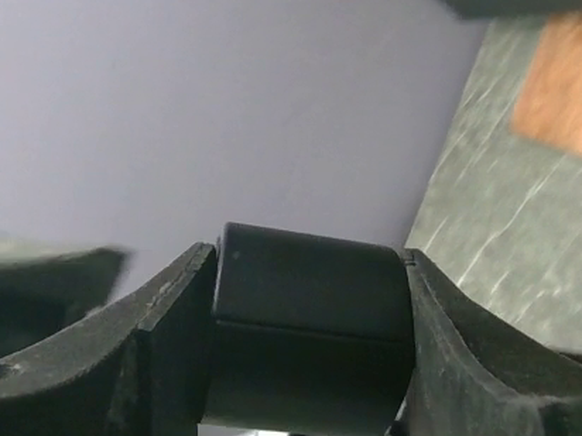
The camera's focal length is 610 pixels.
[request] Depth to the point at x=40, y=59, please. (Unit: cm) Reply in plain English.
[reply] The z-distance from the camera to the point at x=40, y=59 is 61.7cm.
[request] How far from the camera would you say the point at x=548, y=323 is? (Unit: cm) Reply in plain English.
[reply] The point at x=548, y=323 has a depth from the camera of 44.4cm.
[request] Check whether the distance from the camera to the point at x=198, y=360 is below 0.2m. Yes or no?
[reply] Yes.
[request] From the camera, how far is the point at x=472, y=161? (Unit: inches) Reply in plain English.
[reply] The point at x=472, y=161 has a depth from the camera of 23.6in.
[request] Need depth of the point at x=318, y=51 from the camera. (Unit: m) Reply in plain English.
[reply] From the lens, the point at x=318, y=51 is about 0.649m away.
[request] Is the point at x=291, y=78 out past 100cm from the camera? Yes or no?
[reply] No.
